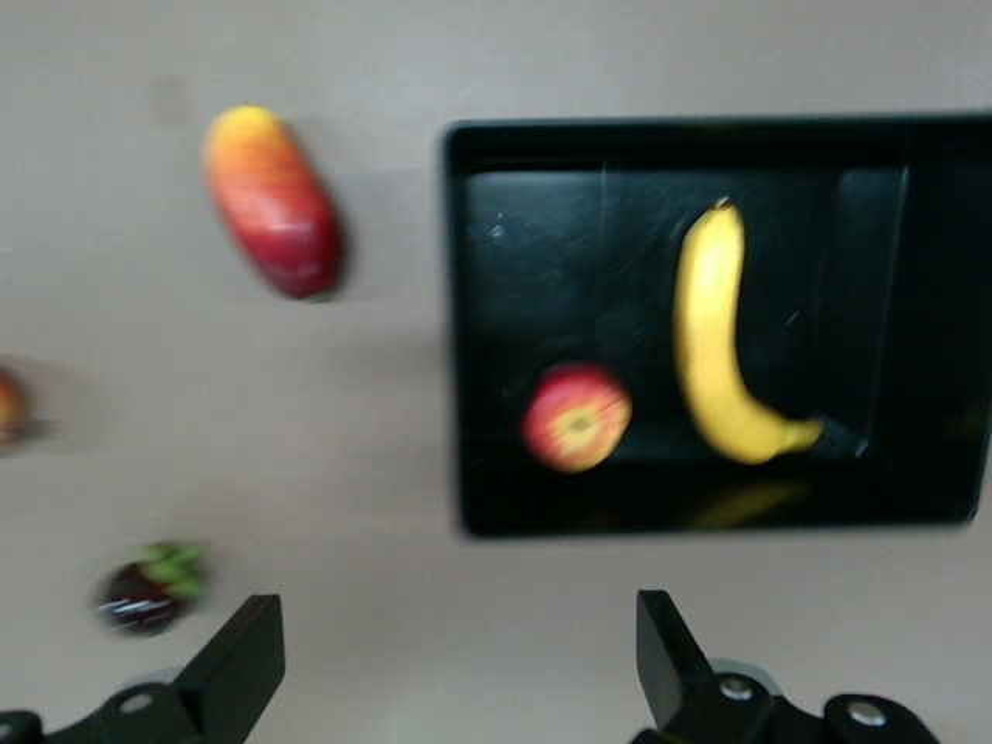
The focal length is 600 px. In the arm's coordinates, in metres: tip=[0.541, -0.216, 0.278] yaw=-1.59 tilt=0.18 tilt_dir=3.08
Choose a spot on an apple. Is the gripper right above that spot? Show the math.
Apple: pixel (577, 417)
Spot straight below the gripper: (488, 360)
Gap right in the picture ≈ 0.057 m
Gap up in the picture ≈ -0.024 m
Picture right, in the arm's axes = (cos(yaw), sin(yaw)) = (cos(-1.59), sin(-1.59)) = (-0.019, -1.000)
Picture up, in the arm's axes = (-sin(yaw), cos(yaw)) = (1.000, -0.019)
Move = gap right · picture right + gap up · picture up = 0.057 · (-0.019, -1.000) + (-0.024) · (1.000, -0.019) = (-0.025, -0.057) m
New position = tip + move = (0.541, -0.216) + (-0.025, -0.057) = (0.516, -0.273) m
Distance to move = √((-0.025)² + (-0.057)²) = 0.062 m
Lined up (within 0.02 m)? 0.062 ≥ 0.02, so no
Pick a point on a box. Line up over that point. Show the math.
Box: pixel (865, 303)
Spot straight below the gripper: (488, 360)
Gap right in the picture ≈ 0.270 m
Gap up in the picture ≈ 0.036 m
Picture right, in the arm's axes = (cos(yaw), sin(yaw)) = (cos(-1.59), sin(-1.59)) = (-0.019, -1.000)
Picture up, in the arm's axes = (-sin(yaw), cos(yaw)) = (1.000, -0.019)
Move = gap right · picture right + gap up · picture up = 0.270 · (-0.019, -1.000) + 0.036 · (1.000, -0.019) = (0.031, -0.271) m
New position = tip + move = (0.541, -0.216) + (0.031, -0.271) = (0.572, -0.487) m
Distance to move = √(0.031² + (-0.271)²) = 0.273 m
Lined up to begin with (within 0.02 m)? 0.273 ≥ 0.02, so no
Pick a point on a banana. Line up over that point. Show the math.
Banana: pixel (749, 433)
Spot straight below the gripper: (488, 360)
Gap right in the picture ≈ 0.182 m
Gap up in the picture ≈ -0.049 m
Picture right, in the arm's axes = (cos(yaw), sin(yaw)) = (cos(-1.59), sin(-1.59)) = (-0.019, -1.000)
Picture up, in the arm's axes = (-sin(yaw), cos(yaw)) = (1.000, -0.019)
Move = gap right · picture right + gap up · picture up = 0.182 · (-0.019, -1.000) + (-0.049) · (1.000, -0.019) = (-0.052, -0.181) m
New position = tip + move = (0.541, -0.216) + (-0.052, -0.181) = (0.489, -0.397) m
Distance to move = √((-0.052)² + (-0.181)²) = 0.188 m
Lined up to begin with (within 0.02 m)? 0.188 ≥ 0.02, so no
